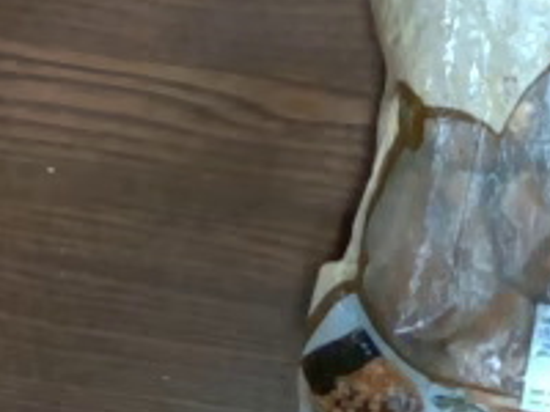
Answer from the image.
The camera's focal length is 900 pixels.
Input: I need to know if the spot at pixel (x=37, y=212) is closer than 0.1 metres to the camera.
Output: nope
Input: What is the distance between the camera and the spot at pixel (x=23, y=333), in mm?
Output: 351 millimetres
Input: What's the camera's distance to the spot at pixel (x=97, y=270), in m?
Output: 0.341 metres
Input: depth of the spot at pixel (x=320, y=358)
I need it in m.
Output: 0.303 metres
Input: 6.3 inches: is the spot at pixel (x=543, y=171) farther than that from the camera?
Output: yep
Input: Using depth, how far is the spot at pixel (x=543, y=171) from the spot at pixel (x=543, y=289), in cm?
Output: 3.8 centimetres
